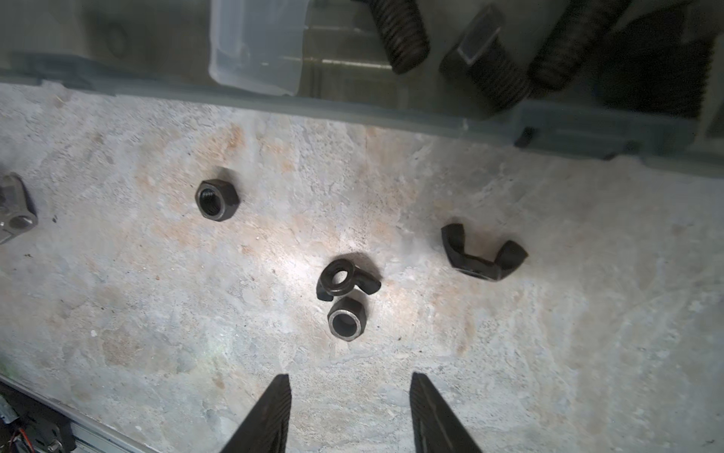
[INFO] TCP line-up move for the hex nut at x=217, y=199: left: 0.078 metres, up: 0.041 metres
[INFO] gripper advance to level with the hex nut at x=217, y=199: 0.086 metres
